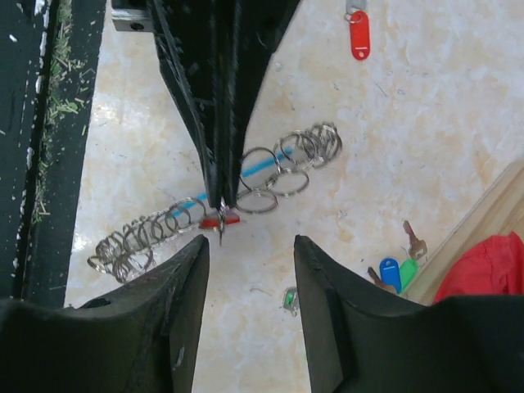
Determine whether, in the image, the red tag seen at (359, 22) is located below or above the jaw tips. The red tag seen at (359, 22) appears above the jaw tips in the image.
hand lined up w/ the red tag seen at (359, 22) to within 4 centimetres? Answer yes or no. No
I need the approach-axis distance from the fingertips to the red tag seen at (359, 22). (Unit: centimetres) Around 27.7 centimetres forward.
